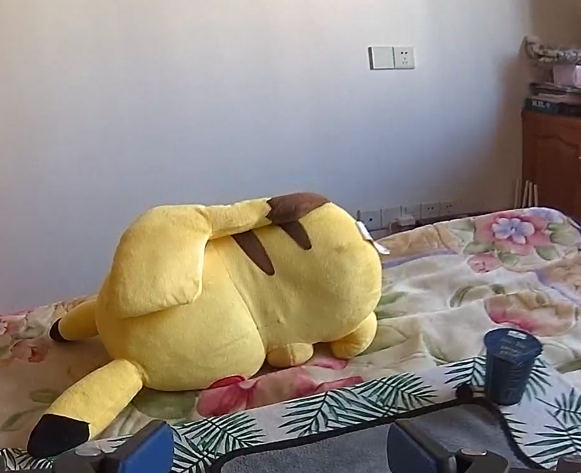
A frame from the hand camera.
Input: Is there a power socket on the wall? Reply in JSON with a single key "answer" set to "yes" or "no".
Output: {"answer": "yes"}
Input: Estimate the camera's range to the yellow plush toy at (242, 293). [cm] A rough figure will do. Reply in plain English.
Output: Looking through the camera, the yellow plush toy at (242, 293) is about 56 centimetres away.
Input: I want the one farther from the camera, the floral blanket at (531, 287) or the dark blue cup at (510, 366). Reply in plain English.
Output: Of the floral blanket at (531, 287) and the dark blue cup at (510, 366), the one with the larger depth is the floral blanket.
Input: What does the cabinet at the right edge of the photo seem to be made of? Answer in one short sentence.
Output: It seems to be made of wood.
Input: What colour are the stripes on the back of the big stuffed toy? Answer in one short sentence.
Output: The stripes are brown.
